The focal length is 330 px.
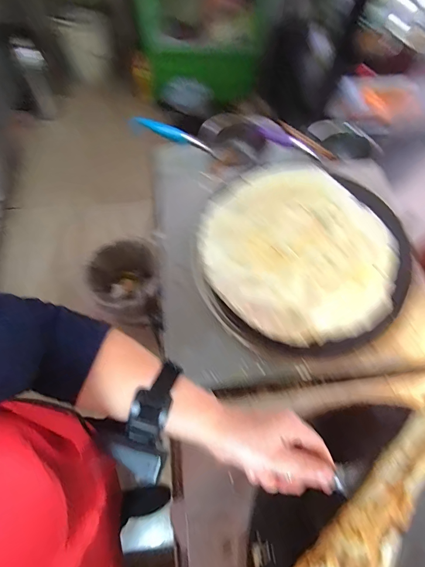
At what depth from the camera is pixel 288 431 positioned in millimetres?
327

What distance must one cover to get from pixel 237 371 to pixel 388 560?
0.303m

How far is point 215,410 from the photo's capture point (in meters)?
0.321

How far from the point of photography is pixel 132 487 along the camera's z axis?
1.132 meters

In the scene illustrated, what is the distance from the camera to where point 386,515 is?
11.09 inches

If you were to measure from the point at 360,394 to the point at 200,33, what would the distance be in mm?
1759

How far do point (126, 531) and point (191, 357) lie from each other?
2.745 ft

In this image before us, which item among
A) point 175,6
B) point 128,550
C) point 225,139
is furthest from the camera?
point 175,6

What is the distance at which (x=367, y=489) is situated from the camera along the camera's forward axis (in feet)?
0.986

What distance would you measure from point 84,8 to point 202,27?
56.5cm

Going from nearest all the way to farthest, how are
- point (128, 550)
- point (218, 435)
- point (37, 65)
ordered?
1. point (218, 435)
2. point (128, 550)
3. point (37, 65)

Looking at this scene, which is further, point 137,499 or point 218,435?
point 137,499

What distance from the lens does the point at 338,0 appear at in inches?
45.70

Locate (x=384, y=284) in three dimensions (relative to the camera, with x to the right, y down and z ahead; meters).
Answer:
(0.295, 0.002, 0.560)

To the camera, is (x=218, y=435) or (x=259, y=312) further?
(x=259, y=312)

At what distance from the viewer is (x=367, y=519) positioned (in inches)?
11.24

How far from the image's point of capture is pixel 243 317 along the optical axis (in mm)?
542

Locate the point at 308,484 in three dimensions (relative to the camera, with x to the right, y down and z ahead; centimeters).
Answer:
(9.2, 19.2, 31.5)

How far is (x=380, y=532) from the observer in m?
0.277

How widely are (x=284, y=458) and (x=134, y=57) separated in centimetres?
202.5

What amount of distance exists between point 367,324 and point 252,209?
27.4cm

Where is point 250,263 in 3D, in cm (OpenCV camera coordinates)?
(6.5, -3.4, 56.3)

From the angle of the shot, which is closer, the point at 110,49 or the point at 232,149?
the point at 232,149
